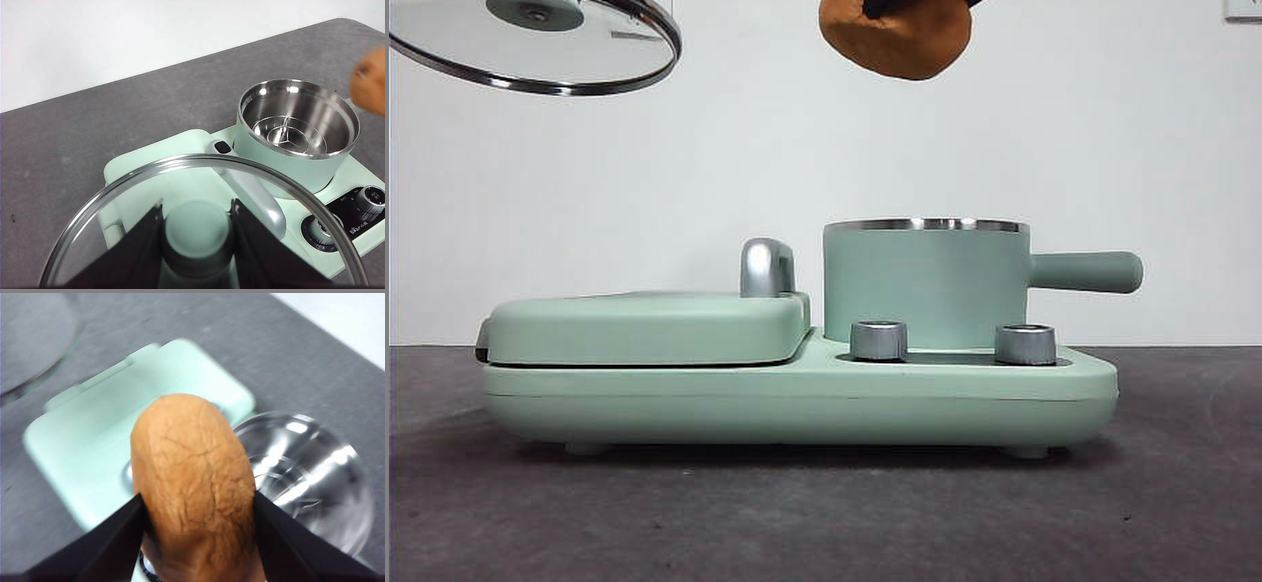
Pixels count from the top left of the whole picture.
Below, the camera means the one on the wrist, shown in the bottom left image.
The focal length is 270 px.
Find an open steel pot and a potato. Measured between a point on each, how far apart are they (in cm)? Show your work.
Open steel pot: pixel (307, 470), depth ≈ 30.4 cm
Potato: pixel (193, 486), depth ≈ 10.1 cm
Gap in the image plane ≈ 12.6 cm
Depth gap = 30.4 − 10.1 = 20.3 cm
Distance = √(gap in the image plane² + depth gap²) = √(12.6² + 20.3²) = 23.9 cm
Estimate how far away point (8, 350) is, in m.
0.480
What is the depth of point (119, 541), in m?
0.088
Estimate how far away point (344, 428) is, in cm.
46.6
